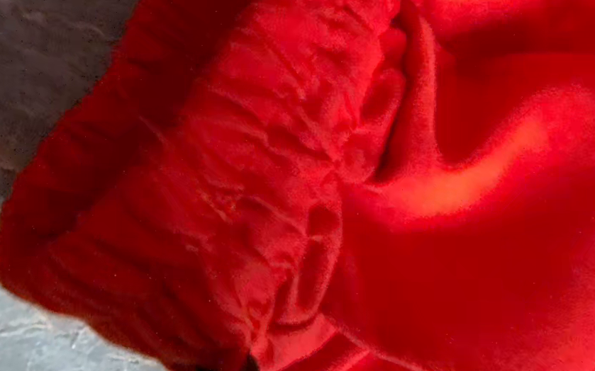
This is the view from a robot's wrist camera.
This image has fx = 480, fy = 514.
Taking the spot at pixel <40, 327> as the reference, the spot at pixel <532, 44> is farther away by 6 cm.
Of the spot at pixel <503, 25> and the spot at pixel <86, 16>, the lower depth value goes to the spot at pixel <86, 16>.
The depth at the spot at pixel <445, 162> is 14 cm.
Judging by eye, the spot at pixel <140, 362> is 14 cm from the camera.
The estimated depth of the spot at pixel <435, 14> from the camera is 13 cm.
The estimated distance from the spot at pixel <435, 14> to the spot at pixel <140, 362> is 12 cm.
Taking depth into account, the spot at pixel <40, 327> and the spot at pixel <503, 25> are 15 cm apart.
